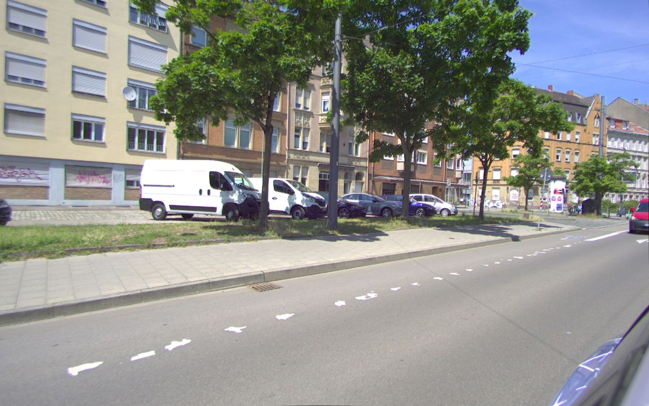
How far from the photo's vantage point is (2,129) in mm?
18379

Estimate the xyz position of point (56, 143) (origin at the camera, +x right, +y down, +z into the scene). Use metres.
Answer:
(-15.62, -3.16, 19.89)

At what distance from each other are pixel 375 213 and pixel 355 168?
16076mm

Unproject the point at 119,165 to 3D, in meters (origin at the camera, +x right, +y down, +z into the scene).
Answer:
(-13.22, -2.15, 22.12)

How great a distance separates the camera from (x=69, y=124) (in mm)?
24523

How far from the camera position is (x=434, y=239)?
10981 mm

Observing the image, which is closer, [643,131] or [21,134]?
[21,134]

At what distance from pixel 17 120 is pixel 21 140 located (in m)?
1.05

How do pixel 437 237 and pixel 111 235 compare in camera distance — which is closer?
pixel 111 235

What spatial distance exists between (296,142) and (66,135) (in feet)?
56.7

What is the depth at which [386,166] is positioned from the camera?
3805 cm

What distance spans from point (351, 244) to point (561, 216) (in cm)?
2849

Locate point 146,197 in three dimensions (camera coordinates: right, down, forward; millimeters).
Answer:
(-7263, -74, 14076)

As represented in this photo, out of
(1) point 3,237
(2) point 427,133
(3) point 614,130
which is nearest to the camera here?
(1) point 3,237

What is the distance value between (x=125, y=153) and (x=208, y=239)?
1743 centimetres

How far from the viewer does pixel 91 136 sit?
2110 centimetres

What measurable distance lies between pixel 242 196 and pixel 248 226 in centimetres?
295

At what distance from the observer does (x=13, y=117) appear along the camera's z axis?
18717 millimetres

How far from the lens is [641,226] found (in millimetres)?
16210

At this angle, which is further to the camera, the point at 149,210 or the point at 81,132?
the point at 81,132

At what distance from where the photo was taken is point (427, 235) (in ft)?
38.3

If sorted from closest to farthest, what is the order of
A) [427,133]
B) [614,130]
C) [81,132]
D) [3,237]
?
[3,237] → [427,133] → [81,132] → [614,130]

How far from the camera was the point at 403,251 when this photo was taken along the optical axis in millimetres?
8739
